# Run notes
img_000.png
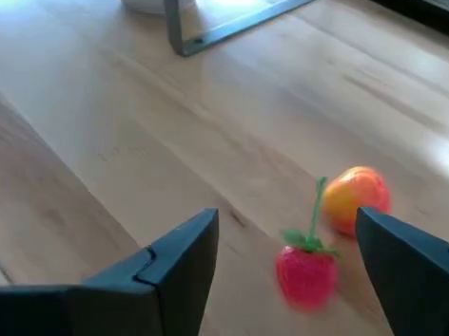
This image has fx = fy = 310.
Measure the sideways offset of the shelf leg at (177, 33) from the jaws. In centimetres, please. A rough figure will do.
Left: 7 centimetres
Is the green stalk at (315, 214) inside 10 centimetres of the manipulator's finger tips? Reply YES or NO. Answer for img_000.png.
YES
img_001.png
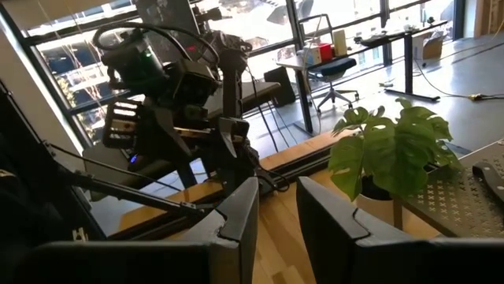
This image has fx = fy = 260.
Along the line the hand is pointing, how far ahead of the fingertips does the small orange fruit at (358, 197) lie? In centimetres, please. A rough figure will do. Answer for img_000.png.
Approx. 2 centimetres
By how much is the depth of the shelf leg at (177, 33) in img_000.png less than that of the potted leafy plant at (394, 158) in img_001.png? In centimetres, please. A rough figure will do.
11 centimetres
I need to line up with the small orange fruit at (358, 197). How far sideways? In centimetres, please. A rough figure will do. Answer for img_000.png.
Right: 3 centimetres
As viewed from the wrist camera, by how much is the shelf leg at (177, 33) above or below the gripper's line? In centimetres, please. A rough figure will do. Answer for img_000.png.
Up: 7 centimetres
